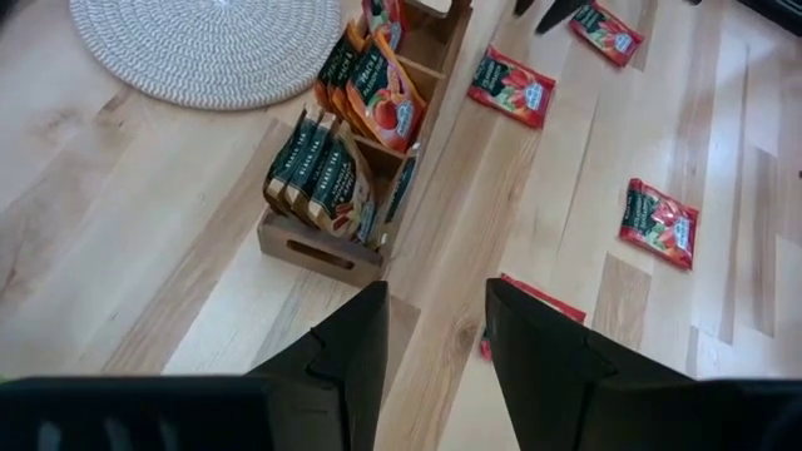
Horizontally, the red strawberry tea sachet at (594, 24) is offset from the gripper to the right.
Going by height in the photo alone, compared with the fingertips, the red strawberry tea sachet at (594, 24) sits higher.
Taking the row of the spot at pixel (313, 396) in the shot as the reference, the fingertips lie above it.
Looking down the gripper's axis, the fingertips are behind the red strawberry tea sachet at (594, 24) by 387mm.
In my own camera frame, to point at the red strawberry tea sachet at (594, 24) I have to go up.
